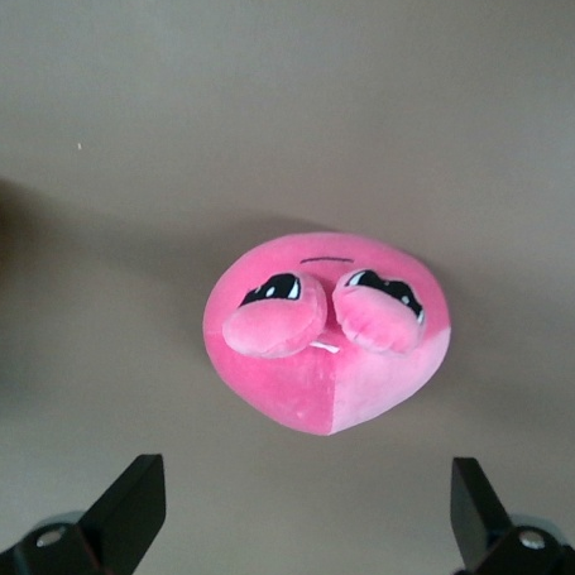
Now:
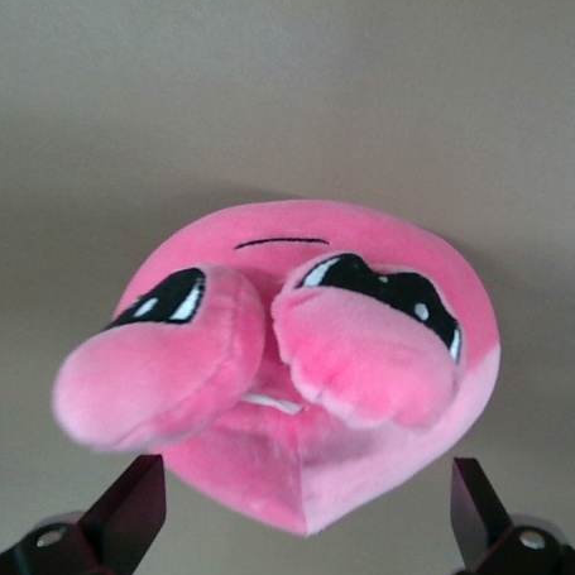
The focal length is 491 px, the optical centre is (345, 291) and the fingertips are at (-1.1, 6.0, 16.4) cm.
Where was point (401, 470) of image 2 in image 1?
[386, 397]
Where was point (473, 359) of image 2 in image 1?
[431, 332]
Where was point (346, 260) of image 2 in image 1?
[368, 273]
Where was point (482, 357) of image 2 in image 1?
[437, 332]
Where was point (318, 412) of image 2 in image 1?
[348, 352]
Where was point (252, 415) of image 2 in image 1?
[309, 353]
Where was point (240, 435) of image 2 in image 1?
[300, 366]
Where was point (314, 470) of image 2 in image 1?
[342, 385]
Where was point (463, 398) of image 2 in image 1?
[424, 353]
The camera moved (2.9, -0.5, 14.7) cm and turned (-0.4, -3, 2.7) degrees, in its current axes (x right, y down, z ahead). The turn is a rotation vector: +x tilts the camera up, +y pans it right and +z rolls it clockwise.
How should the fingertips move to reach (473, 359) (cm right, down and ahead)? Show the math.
In image 1: (431, 332)
Lens distortion: small
Without the rotation = (431, 332) rotated by (0.4, 3, -2.7) degrees = (459, 324)
Disparity in y = 324 - 359 = -35 px
Pixels from centre = 324 - 291 = 33 px
Depth = (focal length * move down - pixels from centre * move ahead) / disparity = (491 * (-0.5) - 33 * 14.7) / (-35) = (-245.5 - 485.1) / (-35) = -730.6 / (-35) = 20.9 cm
Right of the camera = (x - centre x) * depth / focal length = (473 - 345) * 20.9 / 491 = 5.4 cm
Down from the camera = (y - centre y) * depth / focal length = (359 - 291) * 20.9 / 491 = 2.9 cm
Offset = (right, down, depth) - fingertips = (5.4, 2.9, 20.9) - (-1.1, 6.0, 16.4) = (6.5, -3.1, 4.5) cm
Is that point where the fingertips would close? no
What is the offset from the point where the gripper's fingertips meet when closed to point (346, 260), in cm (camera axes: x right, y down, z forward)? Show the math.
In image 1: (368, 273)
Lens distortion: small
Without the rotation = (368, 273) rotated by (0.4, 3, -2.7) degrees = (393, 268)
Disparity in x = 393 - 346 = 47 px
Pixels from centre = 393 - 345 = 48 px
Depth = (focal length * move right - pixels from centre * move ahead) / disparity = (491 * 2.9 - 48 * 14.7) / 47 = (1423.9 - 705.6) / 47 = 718.3 / 47 = 15.3 cm
Right of the camera = (x - centre x) * depth / focal length = (346 - 345) * 15.3 / 491 = 0.0 cm
Down from the camera = (y - centre y) * depth / focal length = (260 - 291) * 15.3 / 491 = -1.0 cm
Offset = (right, down, depth) - fingertips = (0.0, -1.0, 15.3) - (-1.1, 6.0, 16.4) = (1.1, -7.0, -1.1) cm
Is that point where the fingertips would close? no
